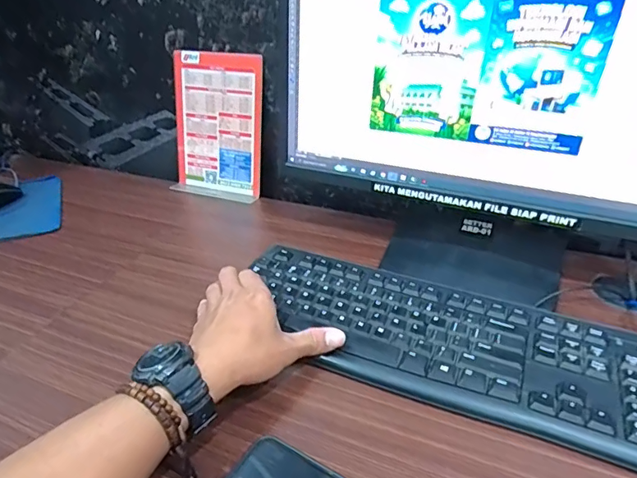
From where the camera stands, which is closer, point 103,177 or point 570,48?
point 570,48

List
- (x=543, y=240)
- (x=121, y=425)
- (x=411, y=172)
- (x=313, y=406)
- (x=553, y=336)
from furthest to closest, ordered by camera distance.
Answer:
(x=543, y=240), (x=411, y=172), (x=553, y=336), (x=313, y=406), (x=121, y=425)

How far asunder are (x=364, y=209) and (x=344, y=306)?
29.0 cm

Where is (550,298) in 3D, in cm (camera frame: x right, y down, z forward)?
(23.9, 6.2, 51.6)

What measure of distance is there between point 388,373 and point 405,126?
0.907ft

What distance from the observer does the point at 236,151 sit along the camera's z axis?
0.738 m

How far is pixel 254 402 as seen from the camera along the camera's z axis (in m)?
0.393

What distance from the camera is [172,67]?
727 mm

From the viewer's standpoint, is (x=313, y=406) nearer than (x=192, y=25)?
Yes

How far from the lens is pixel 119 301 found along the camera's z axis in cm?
50.6

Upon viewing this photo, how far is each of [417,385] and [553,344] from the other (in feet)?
0.431

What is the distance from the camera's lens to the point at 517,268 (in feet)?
1.844

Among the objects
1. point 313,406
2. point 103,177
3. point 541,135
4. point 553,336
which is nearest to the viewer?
point 313,406

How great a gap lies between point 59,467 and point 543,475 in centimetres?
32.1

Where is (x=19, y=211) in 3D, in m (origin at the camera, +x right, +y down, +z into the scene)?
(-0.456, -0.042, 0.689)

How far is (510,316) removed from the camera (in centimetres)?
47.2

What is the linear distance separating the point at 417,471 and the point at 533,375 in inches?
5.20

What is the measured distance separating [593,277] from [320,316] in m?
0.330

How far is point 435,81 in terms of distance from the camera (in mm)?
513

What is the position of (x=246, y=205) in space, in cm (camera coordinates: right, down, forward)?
(-11.4, -5.2, 74.1)

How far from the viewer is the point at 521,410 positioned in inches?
15.08

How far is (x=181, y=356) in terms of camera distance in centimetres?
32.1

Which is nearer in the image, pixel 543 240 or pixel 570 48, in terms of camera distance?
pixel 570 48
